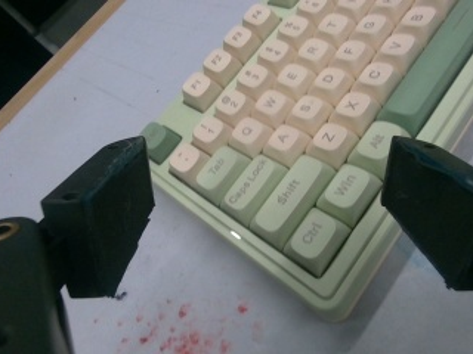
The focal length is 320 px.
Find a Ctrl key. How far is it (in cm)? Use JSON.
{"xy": [315, 236], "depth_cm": 12.2}
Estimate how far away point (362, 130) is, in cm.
13.9
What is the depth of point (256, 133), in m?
0.15
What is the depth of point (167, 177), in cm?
16.8
